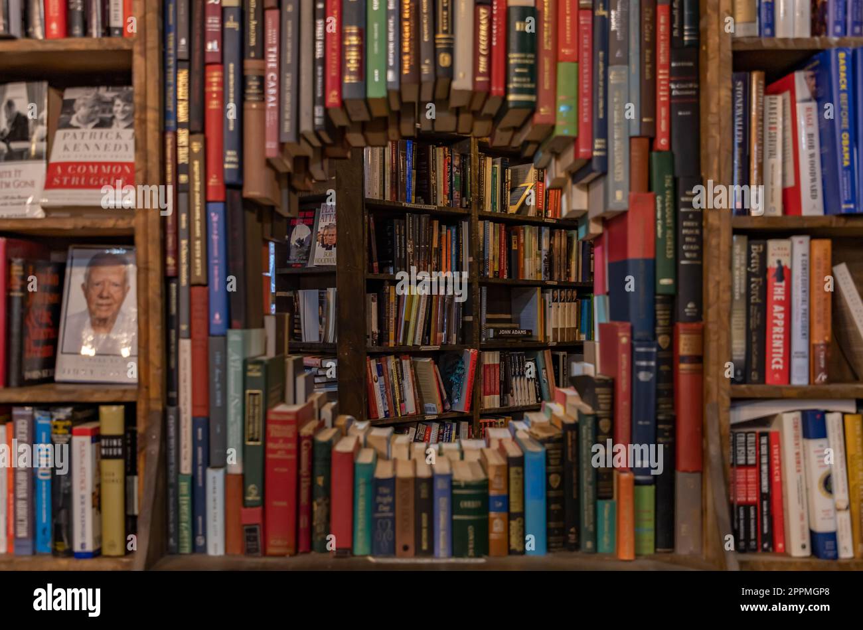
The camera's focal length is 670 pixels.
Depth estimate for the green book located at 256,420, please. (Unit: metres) 1.092 m.
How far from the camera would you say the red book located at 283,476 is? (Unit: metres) 1.084 m.
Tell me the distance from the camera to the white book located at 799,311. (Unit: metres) 1.069 m.
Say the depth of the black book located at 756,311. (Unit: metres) 1.079 m.
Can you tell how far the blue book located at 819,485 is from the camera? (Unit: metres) 1.063 m.
